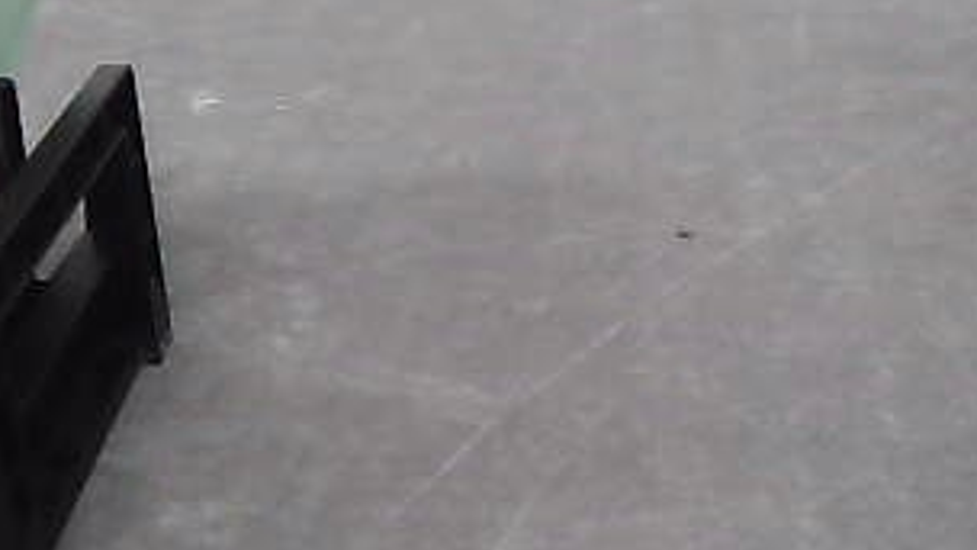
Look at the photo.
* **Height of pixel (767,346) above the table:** 0.0 centimetres
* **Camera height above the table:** 20.6 centimetres
